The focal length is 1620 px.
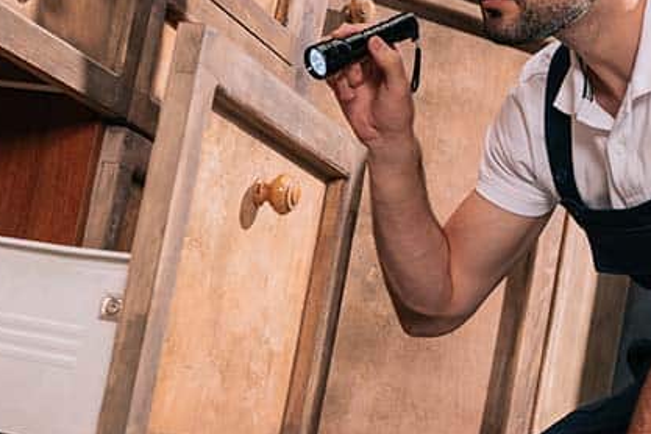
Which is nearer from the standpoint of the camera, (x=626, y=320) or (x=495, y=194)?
(x=495, y=194)

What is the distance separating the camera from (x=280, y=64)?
7.23ft

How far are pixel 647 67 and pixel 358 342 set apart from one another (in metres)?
0.75

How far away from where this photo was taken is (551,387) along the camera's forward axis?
231 cm

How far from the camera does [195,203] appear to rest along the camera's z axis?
1433 mm

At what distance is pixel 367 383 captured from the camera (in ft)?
7.50

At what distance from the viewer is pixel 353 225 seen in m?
1.80

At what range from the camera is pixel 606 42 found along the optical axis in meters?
1.76

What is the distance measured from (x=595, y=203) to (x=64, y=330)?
72 cm

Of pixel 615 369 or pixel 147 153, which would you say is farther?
pixel 615 369

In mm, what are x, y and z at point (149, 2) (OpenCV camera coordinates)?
(-199, -242, 1829)

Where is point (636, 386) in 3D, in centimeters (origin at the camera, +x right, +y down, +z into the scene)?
(38, 21, 196)

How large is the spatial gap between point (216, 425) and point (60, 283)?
0.26m

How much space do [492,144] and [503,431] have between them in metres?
0.50

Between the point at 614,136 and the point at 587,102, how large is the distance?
72 millimetres

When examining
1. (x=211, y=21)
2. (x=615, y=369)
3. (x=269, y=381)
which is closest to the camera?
(x=269, y=381)

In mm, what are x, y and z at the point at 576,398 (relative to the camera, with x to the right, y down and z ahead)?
(373, 270, 2398)

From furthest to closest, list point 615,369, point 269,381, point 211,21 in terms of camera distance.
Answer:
point 615,369 > point 211,21 > point 269,381

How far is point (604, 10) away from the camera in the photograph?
5.78 ft

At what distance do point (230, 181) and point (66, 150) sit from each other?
16.4 inches

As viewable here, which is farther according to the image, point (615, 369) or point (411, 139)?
point (615, 369)

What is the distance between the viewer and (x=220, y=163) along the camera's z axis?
1475 millimetres

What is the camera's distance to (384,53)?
182 cm
